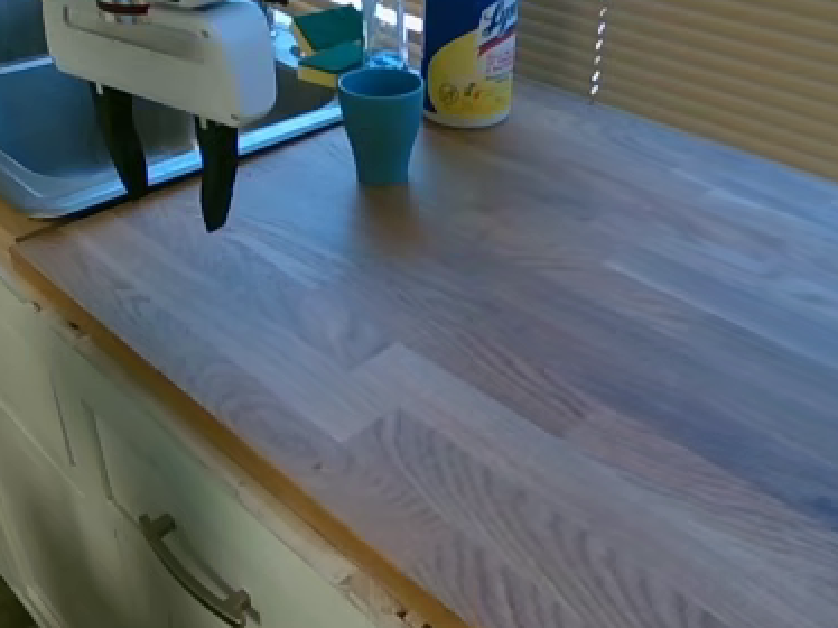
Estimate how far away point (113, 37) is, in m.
0.61
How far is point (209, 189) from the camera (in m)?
0.63
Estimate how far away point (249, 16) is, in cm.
55.4
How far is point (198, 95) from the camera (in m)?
0.58
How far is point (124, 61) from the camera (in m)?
0.61
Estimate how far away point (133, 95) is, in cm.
66.2
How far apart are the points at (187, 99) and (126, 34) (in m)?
0.07
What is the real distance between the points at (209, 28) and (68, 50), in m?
0.16
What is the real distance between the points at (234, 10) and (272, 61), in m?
0.04
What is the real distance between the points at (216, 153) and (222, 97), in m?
0.06
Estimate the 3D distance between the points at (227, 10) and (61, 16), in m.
0.16
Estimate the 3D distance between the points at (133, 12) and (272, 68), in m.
0.10
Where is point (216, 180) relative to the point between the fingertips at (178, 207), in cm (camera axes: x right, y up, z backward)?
4.0, 1.6, 5.2
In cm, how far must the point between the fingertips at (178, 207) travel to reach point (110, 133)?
7.4
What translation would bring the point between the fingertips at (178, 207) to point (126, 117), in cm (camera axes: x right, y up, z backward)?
-3.5, 6.6, 1.5
